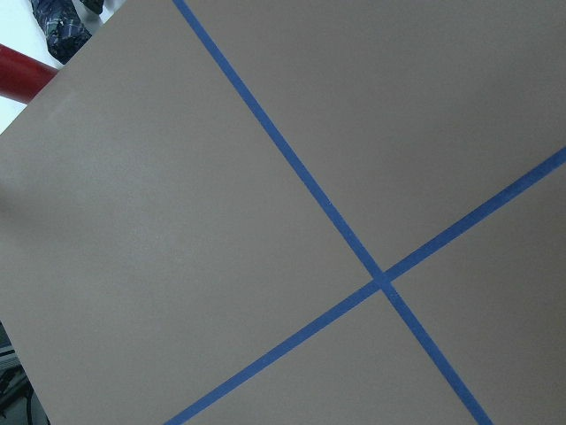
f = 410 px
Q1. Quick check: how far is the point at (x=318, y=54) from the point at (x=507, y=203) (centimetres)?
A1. 20.9 centimetres

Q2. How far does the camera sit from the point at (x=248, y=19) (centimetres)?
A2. 40.6 centimetres

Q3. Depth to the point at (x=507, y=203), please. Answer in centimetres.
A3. 33.0 centimetres

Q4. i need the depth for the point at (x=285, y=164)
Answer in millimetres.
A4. 389 millimetres

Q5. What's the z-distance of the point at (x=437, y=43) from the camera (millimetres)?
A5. 351 millimetres

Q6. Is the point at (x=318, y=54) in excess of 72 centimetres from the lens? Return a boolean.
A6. false

